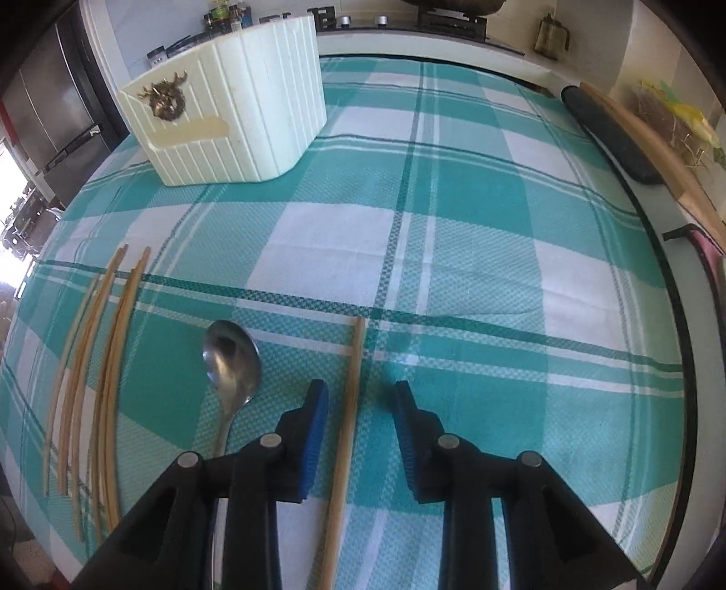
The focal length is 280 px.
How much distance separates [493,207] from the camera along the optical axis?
0.576 ft

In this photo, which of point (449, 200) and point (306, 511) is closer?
point (306, 511)

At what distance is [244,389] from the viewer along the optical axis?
0.396 feet

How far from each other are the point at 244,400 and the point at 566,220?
0.257 m

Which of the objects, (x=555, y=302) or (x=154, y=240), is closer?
(x=555, y=302)

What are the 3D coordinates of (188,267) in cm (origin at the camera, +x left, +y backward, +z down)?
(11.8, -16.6, -3.2)

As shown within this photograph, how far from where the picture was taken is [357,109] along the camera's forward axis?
0.251 m

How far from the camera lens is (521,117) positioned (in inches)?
9.93

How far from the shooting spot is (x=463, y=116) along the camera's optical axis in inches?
9.55

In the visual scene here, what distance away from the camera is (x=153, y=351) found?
0.461 feet

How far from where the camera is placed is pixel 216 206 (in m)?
0.192

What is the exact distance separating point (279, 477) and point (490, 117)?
37.8cm

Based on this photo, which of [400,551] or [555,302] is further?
[555,302]

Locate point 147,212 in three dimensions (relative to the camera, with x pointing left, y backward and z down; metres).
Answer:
(0.208, -0.202, -0.101)

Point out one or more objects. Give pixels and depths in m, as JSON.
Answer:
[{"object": "single chopstick", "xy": [347, 431], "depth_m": 0.120}, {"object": "smaller spoon", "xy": [232, 359], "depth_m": 0.117}]

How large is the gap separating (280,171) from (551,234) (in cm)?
21.4

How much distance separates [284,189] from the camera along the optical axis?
0.193m

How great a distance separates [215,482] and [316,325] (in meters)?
0.094
